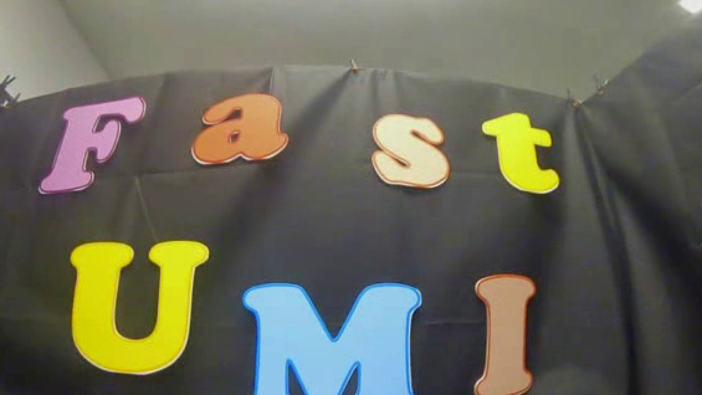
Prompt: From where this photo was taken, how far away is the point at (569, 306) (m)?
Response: 0.770m

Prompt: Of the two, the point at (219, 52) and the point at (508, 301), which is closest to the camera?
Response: the point at (508, 301)

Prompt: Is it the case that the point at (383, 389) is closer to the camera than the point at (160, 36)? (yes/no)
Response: yes

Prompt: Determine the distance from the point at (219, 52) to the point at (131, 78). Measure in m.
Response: 1.153m

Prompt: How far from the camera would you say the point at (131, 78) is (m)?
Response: 1.001m

